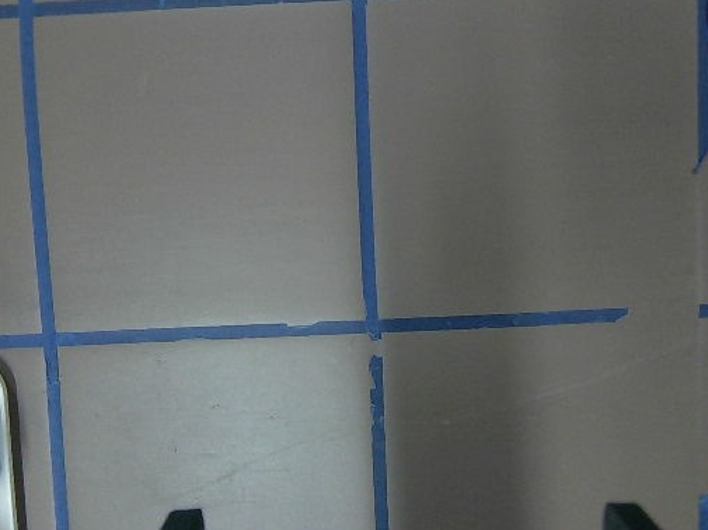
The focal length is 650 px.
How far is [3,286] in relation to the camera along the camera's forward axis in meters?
0.478

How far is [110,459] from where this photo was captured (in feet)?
1.578

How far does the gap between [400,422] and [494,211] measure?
0.557ft

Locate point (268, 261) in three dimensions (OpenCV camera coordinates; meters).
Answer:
(-0.063, -0.002, 0.476)

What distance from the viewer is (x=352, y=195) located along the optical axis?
47.4cm

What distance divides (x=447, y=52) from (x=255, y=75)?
138mm

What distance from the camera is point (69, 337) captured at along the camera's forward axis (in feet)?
1.570

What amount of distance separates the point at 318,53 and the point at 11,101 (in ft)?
0.740

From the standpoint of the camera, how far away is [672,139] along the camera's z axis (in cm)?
47.0

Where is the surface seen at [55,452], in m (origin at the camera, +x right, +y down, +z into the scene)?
(-0.224, 0.140, 0.481)

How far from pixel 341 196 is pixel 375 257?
0.164 ft

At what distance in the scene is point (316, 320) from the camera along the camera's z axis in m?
0.476

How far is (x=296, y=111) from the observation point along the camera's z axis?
47.2 cm

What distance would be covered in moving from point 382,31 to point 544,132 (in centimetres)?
13.7

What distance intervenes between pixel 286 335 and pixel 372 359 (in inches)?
2.57

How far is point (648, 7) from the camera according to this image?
46.7cm

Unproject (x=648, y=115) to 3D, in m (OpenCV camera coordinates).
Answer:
(0.210, -0.107, 0.470)

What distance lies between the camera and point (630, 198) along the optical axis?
18.57 inches
